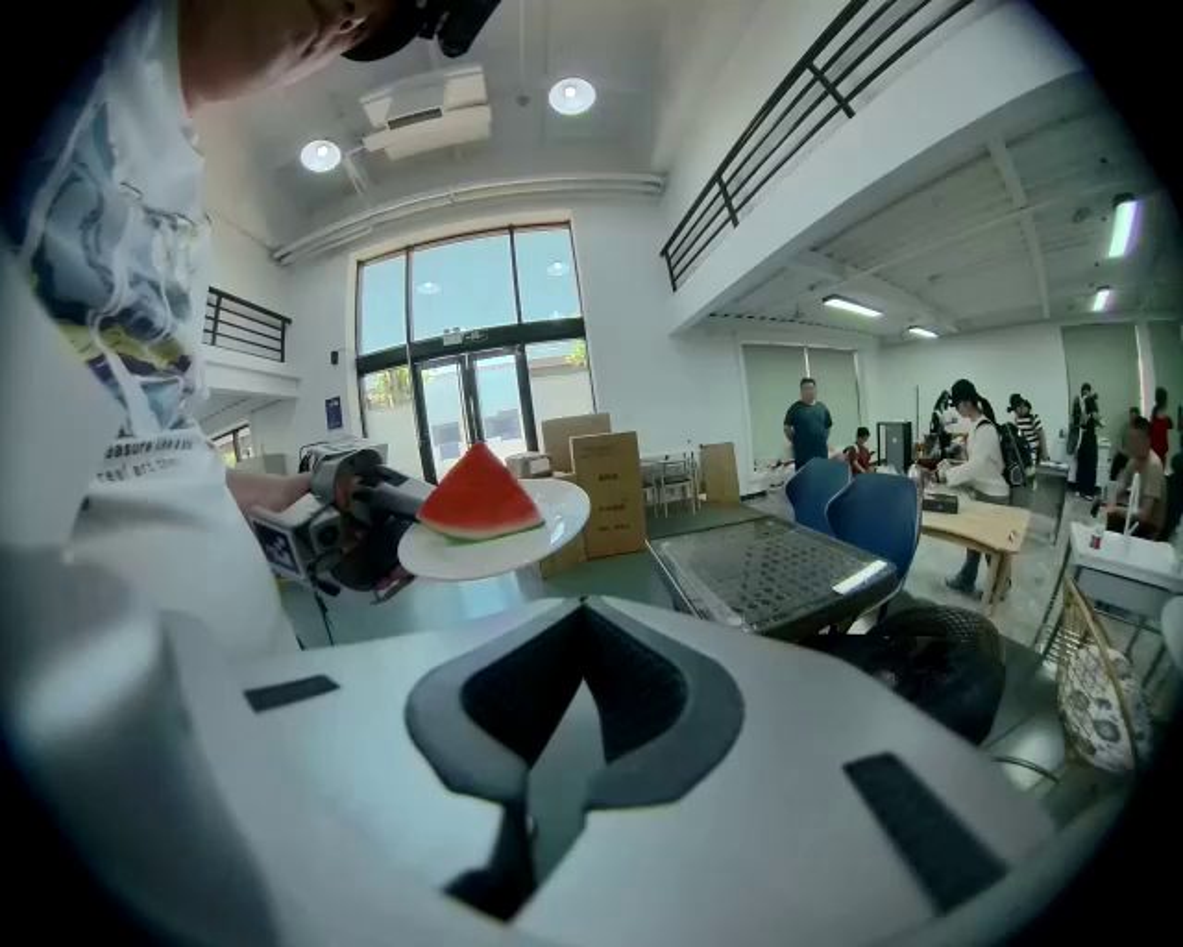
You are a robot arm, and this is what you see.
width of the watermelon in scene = 6.2 cm
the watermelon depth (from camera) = 19.7 cm
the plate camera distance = 21.3 cm
